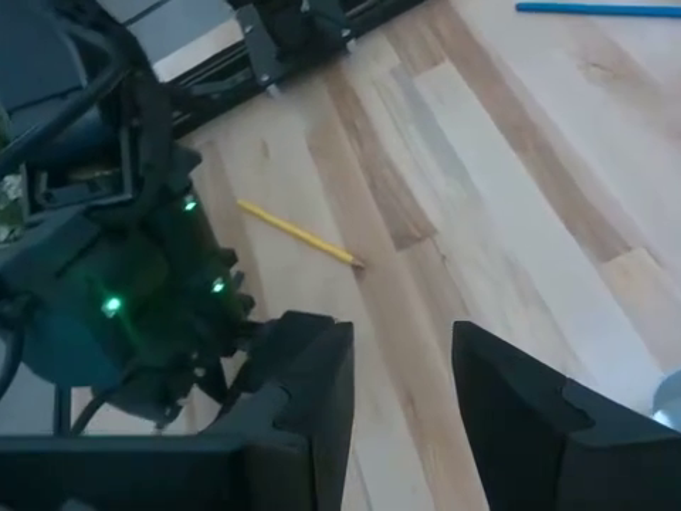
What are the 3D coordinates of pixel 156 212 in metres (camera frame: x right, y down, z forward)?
(-0.101, -0.024, 0.258)

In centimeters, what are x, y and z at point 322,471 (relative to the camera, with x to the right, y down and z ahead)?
(-0.3, 3.3, 7.1)

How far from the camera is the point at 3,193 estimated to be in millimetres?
375

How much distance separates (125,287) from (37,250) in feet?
0.135

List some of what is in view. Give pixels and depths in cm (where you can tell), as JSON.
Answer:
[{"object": "light blue pencil", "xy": [607, 10]}, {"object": "yellow pencil", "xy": [301, 233], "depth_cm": 44.9}]

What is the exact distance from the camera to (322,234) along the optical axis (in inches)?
17.45

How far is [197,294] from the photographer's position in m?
0.293

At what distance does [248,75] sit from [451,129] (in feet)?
0.876

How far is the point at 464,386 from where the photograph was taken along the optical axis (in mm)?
97

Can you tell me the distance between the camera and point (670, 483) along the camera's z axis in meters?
0.041

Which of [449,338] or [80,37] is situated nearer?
[80,37]

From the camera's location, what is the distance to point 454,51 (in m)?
0.480

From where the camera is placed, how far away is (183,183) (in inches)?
10.71

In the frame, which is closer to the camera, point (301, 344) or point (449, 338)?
point (301, 344)

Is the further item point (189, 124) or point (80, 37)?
point (189, 124)

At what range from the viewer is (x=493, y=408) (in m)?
0.081

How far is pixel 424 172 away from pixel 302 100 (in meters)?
0.194

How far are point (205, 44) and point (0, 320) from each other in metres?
0.556
